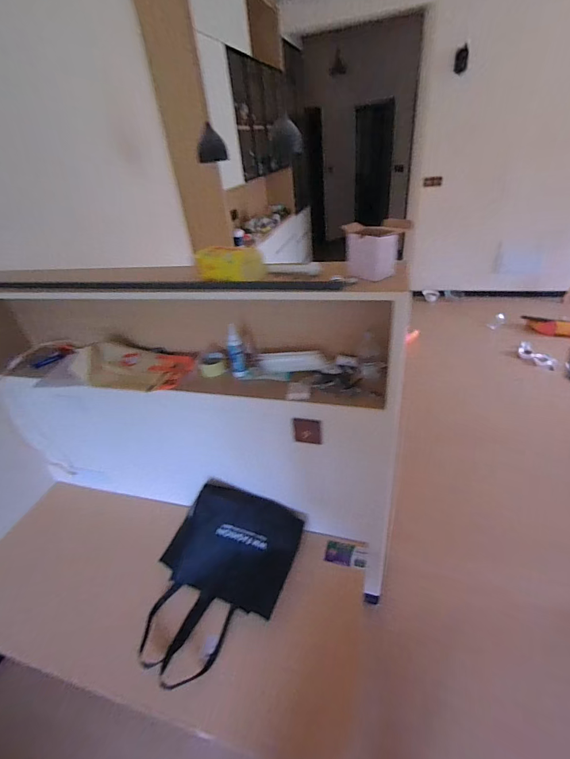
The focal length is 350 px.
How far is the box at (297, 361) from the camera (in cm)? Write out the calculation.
Edge pixels: (257, 363), (329, 361)
Real span ≈ 22.8 cm
Span in pixels = √((329 - 257)² + (363 - 361)²) = 72 px
Distance = focal length · real span / span in pixels = 350 · 22.8 / 72 = 110.8 cm
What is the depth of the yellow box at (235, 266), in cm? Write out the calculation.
Edge pixels: (195, 267), (265, 265)
Real span ≈ 17.8 cm
Span in pixels = √((265 - 195)² + (267 - 265)²) = 70 px
Distance = focal length · real span / span in pixels = 350 · 17.8 / 70 = 89.0 cm
